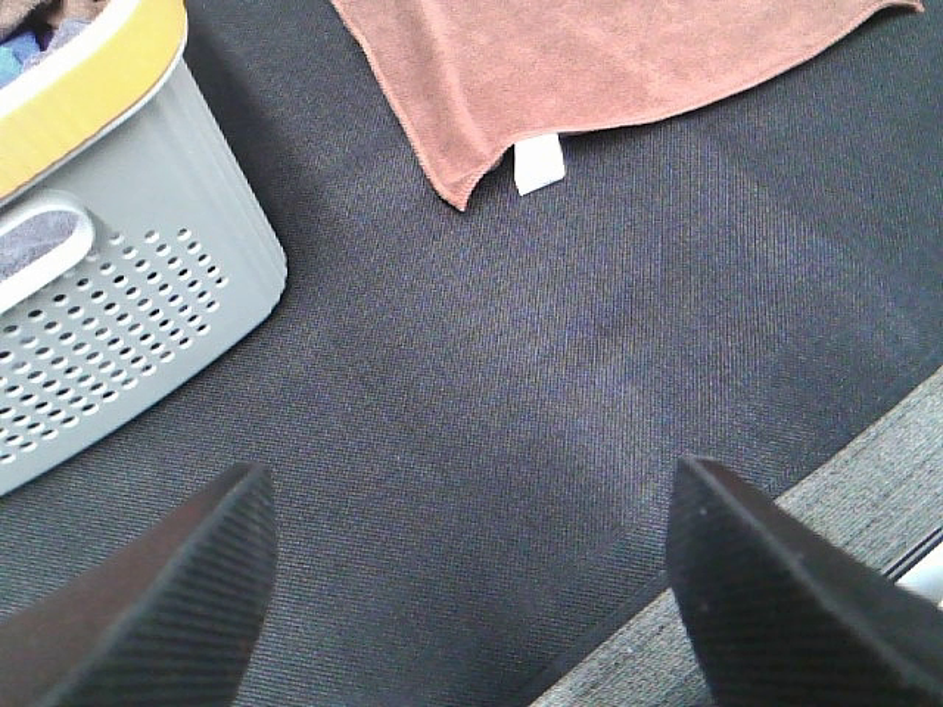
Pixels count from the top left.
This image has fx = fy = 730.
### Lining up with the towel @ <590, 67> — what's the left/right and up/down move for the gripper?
About 3.2 inches right and 2.3 inches up.

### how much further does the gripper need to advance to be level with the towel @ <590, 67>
Around 14.9 inches forward.

